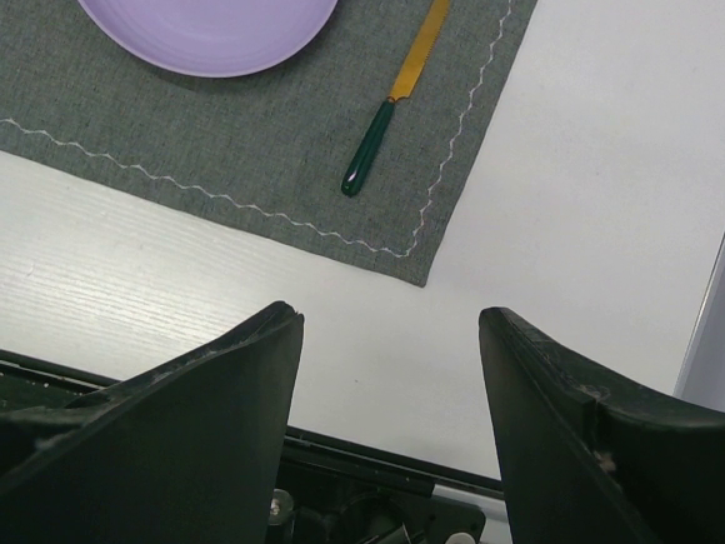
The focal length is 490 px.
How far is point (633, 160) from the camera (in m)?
0.448
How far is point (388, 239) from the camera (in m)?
0.405
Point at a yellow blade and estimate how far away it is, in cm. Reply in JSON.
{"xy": [423, 43], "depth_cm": 40.4}
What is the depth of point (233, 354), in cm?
9.7
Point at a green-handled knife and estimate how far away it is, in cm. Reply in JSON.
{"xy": [356, 173], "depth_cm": 39.0}
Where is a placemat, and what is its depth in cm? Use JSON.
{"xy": [248, 154], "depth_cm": 38.3}
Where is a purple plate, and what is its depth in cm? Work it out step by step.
Position in the image: (218, 16)
Opposite edges: (90, 16), (329, 16)
Size in the image = 329 − 90 = 239 px
True size ≈ 16.3 cm
Distance = focal length × true size ÷ size in the image = 490 × 16.3 ÷ 239 = 33.4 cm
